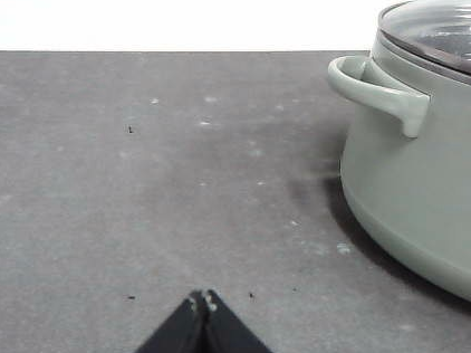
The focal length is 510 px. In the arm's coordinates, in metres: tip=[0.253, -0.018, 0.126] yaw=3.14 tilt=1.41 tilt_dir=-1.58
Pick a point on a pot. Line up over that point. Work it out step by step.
Pot: at (462, 193)
Where the gripper would land: below the image
Gap right in the image ≈ 0.139 m
Gap up in the image ≈ 0.134 m
Image right, in the arm's axes = (cos(yaw), sin(yaw)) = (cos(3.14), sin(3.14)) = (-1.000, 0.002)
Image up, in the arm's axes = (-sin(yaw), cos(yaw)) = (-0.002, -1.000)
Move = gap right * image right + gap up * image up = 0.139 * (-1.000, 0.002) + 0.134 * (-0.002, -1.000) = (-0.139, -0.134) m
New position = tip + move = (0.253, -0.018) + (-0.139, -0.134) = (0.114, -0.152) m
Distance to move = sqrt((-0.139)^2 + (-0.134)^2) = 0.193 m
Lined up to begin with (within 0.02 m)? 0.193 >= 0.02, so no
